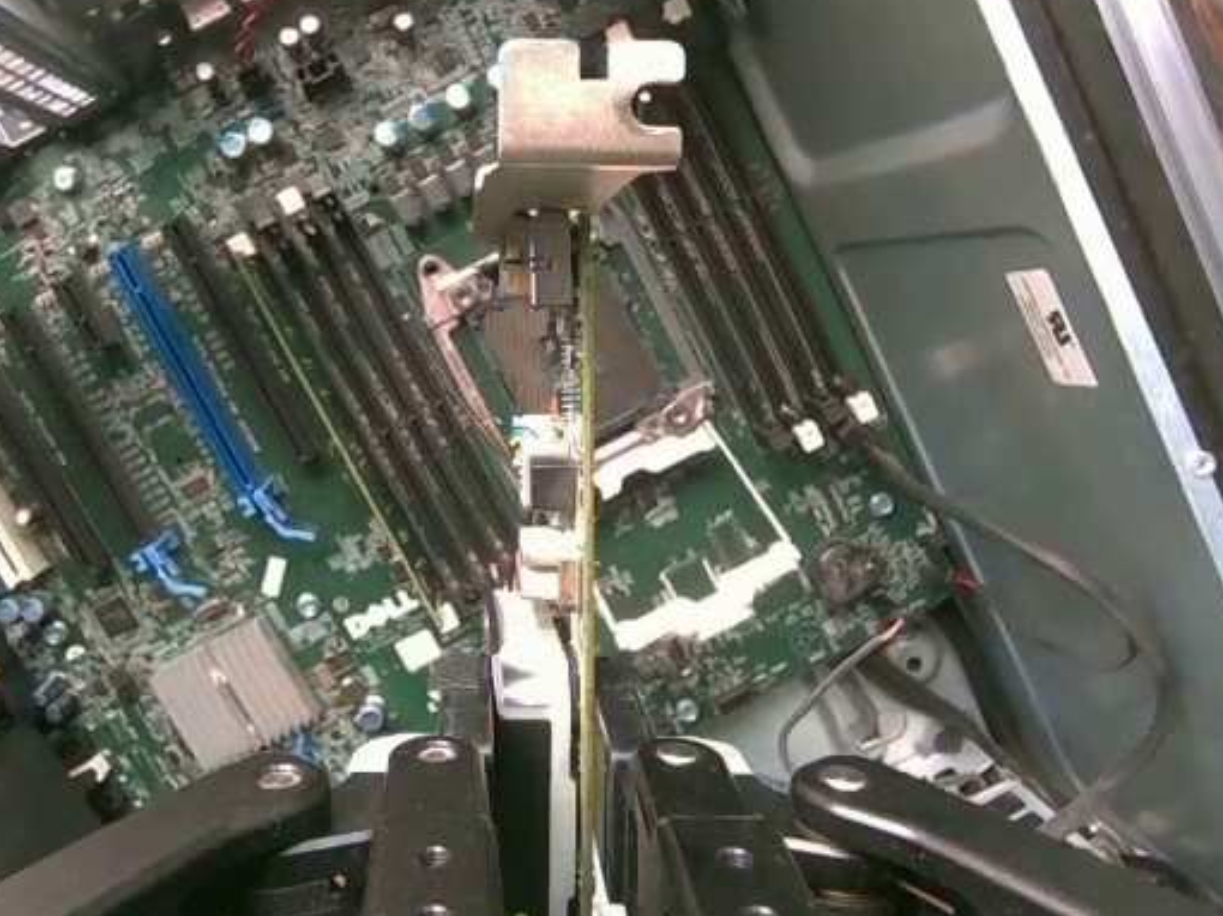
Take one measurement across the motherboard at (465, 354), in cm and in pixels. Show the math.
Actual size ≈ 30.4 cm
Endpoints: (4, 628), (774, 172)
Size in pixels = sqrt((774 - 4)^2 + (628 - 172)^2) = 895 px
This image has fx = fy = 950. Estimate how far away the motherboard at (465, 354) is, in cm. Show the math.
Depth = focal length * actual size / size in pixels = 950 * 30.4 / 895 = 32.3 cm
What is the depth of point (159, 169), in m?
0.310
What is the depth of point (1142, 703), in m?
0.258
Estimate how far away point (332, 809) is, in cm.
10.2
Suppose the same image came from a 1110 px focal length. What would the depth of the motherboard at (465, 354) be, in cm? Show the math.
Depth = focal length * actual size / size in pixels = 1110 * 30.4 / 895 = 37.7 cm
